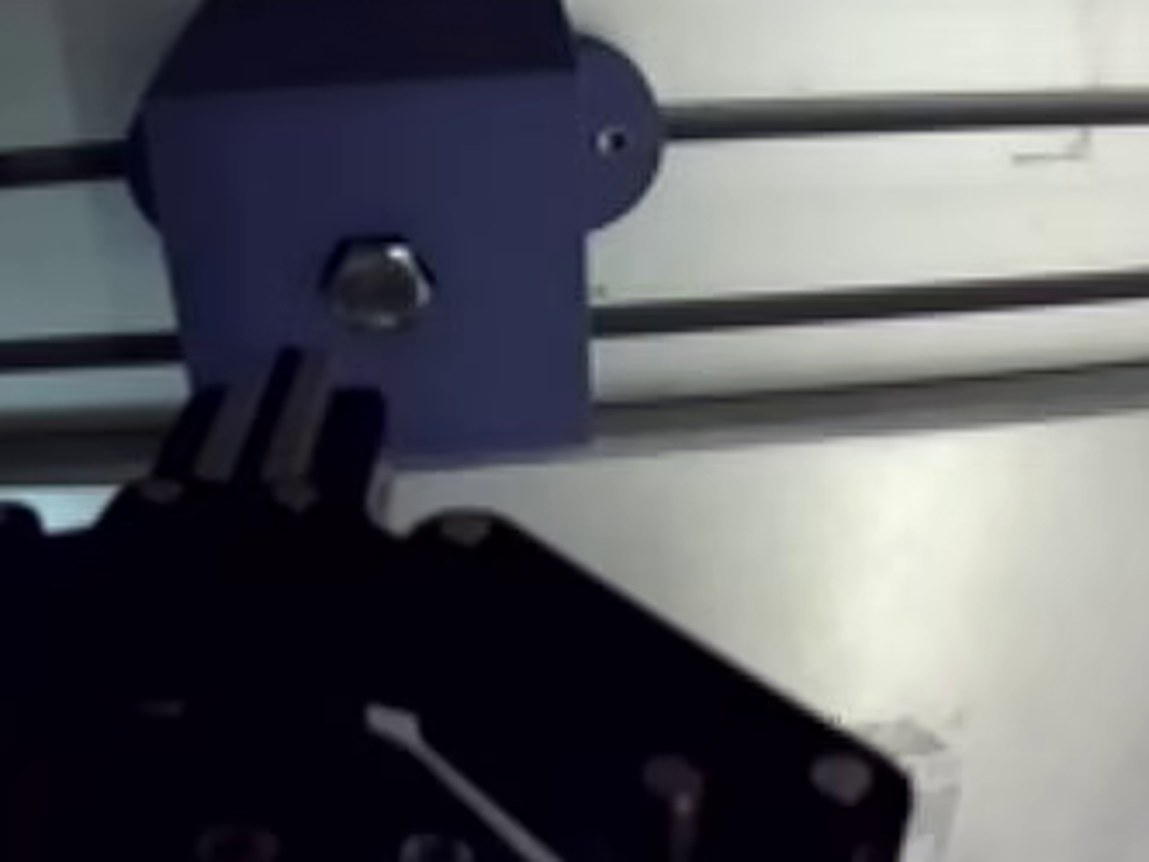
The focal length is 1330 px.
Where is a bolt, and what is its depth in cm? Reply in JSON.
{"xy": [382, 285], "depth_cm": 23.1}
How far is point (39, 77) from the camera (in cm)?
28.3
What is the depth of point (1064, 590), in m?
0.357
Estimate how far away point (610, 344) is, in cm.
32.3
